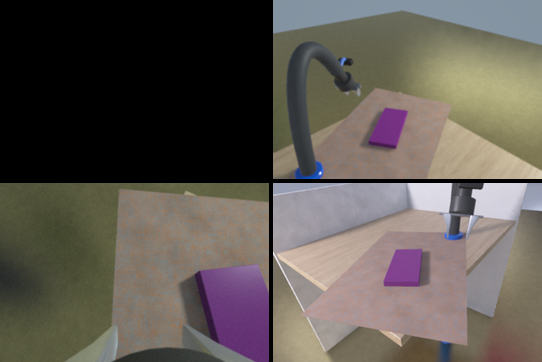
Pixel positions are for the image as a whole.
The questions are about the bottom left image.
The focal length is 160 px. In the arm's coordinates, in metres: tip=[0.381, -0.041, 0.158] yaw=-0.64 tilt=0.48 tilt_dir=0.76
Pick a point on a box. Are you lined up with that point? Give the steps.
Box: at (244, 315)
Going straight down, the gripper lands at: (137, 331)
Error right in the picture ≈ 0.171 m
Error up in the picture ≈ 0.023 m
Picture right, in the arm's axes = (cos(yaw), sin(yaw)) = (cos(-0.64), sin(-0.64)) = (0.802, -0.597)
Picture up, in the arm's axes = (-sin(yaw), cos(yaw)) = (0.597, 0.802)
Move = error right * picture right + error up * picture up = 0.171 * (0.802, -0.597) + 0.023 * (0.597, 0.802) = (0.151, -0.084) m
New position = tip + move = (0.381, -0.041) + (0.151, -0.084) = (0.532, -0.125) m
Length of the move = sqrt(0.151^2 + (-0.084)^2) = 0.173 m
Lined up (within 0.02 m)? 0.173 >= 0.02, so no
